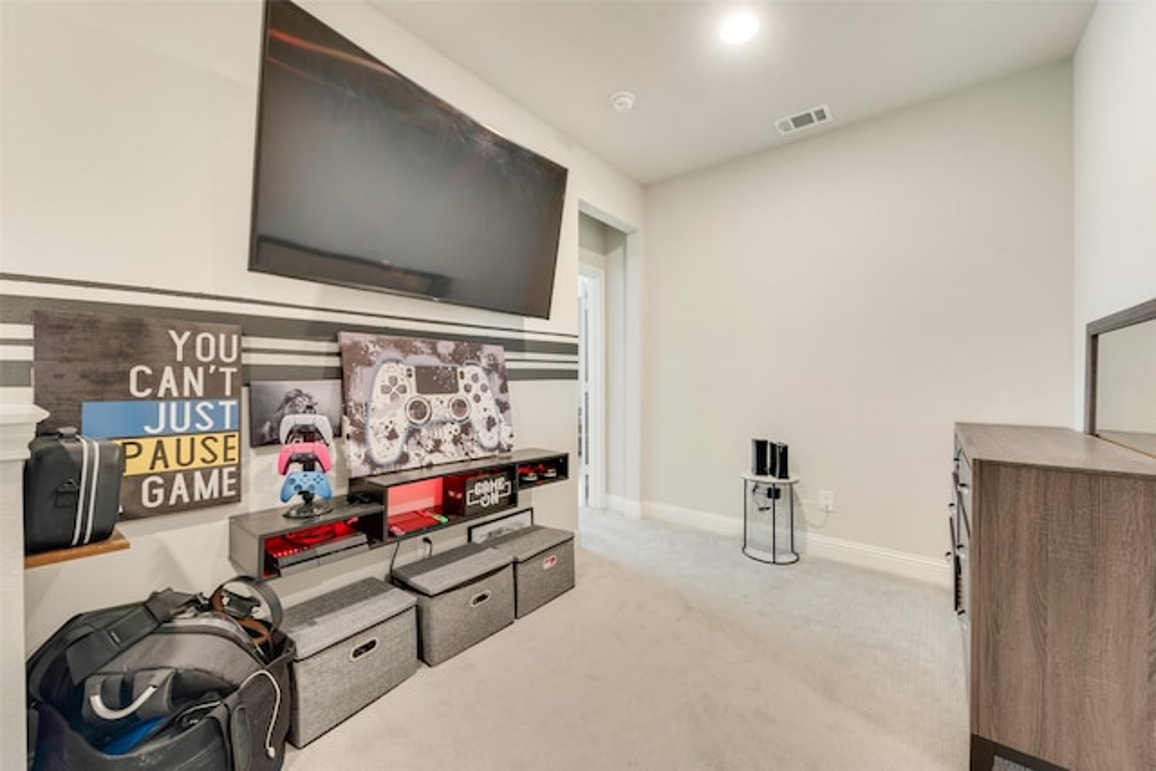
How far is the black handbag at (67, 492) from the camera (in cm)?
107.3
